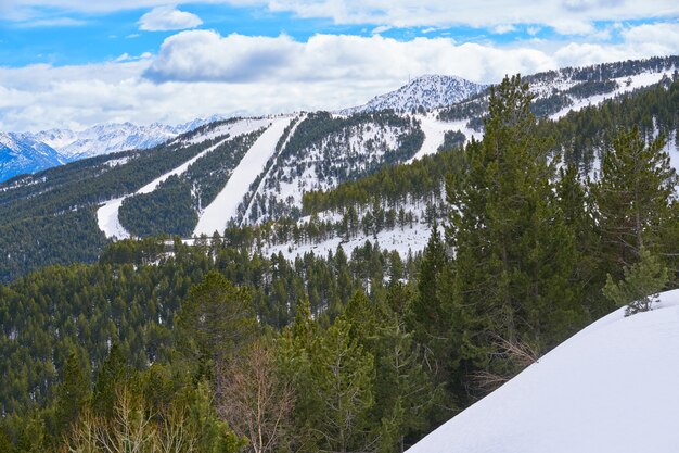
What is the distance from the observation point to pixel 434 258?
2761 cm

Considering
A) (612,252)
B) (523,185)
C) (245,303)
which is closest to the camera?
(523,185)

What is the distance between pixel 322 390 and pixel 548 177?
50.4 ft

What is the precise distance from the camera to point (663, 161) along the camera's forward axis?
24.8m

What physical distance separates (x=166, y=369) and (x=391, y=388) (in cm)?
3609

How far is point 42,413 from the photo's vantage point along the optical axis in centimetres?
7250

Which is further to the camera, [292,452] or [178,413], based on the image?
[178,413]

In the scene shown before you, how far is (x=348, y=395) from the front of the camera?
22.1 meters

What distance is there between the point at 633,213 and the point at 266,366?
67.7ft

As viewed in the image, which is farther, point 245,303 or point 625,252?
point 245,303

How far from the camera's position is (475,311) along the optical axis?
23.8m

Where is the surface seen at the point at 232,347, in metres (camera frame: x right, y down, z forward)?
(-6.89, 7.77, 31.17)

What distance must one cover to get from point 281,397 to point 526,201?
14612 mm

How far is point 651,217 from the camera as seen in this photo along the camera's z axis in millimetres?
25406

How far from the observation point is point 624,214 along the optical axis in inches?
979

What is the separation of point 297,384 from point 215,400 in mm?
9410

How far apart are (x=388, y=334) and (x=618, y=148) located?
48.8 feet

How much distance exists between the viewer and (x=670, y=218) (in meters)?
26.3

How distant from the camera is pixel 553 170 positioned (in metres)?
24.0

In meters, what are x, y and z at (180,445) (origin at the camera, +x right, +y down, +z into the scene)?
(-5.04, 6.94, 15.31)

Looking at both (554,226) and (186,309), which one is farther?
(186,309)

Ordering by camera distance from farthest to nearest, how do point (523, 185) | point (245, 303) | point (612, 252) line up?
1. point (245, 303)
2. point (612, 252)
3. point (523, 185)

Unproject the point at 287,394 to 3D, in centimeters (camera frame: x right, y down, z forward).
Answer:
(-231, 755, 2170)
